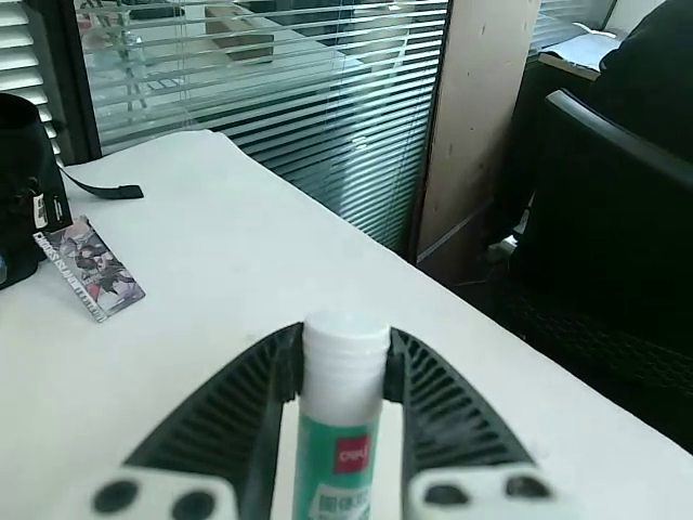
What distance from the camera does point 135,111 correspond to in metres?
0.682

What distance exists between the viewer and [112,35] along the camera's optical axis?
61.0 cm

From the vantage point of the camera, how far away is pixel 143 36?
2.103ft

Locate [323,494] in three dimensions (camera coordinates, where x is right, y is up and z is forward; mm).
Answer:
(-8, -61, 128)

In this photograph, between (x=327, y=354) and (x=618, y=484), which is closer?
(x=327, y=354)

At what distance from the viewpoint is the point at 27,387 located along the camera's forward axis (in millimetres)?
377

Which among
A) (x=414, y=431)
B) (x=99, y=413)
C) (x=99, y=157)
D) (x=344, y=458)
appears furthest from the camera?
(x=99, y=157)

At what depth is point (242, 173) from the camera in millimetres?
641

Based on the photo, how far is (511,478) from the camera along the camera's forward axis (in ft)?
0.257

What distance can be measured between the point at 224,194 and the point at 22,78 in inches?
9.85

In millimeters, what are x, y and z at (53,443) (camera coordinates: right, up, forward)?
(-216, -132, 350)

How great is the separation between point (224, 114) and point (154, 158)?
0.195m

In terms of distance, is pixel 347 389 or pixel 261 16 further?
pixel 261 16

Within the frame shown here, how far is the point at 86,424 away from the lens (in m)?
0.365

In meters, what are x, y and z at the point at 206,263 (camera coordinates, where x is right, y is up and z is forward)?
(-0.155, -0.004, 0.509)

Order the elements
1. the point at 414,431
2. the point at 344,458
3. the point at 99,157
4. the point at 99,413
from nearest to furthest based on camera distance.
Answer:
the point at 414,431 < the point at 344,458 < the point at 99,413 < the point at 99,157

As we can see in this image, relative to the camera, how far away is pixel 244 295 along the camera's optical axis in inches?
19.12

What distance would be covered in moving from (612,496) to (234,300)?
0.367 meters

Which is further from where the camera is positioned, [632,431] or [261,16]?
[261,16]

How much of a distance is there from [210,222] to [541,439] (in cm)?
40.4

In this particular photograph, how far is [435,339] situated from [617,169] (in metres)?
0.297

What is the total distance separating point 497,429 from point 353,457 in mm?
49

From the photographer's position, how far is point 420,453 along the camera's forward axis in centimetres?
8.7
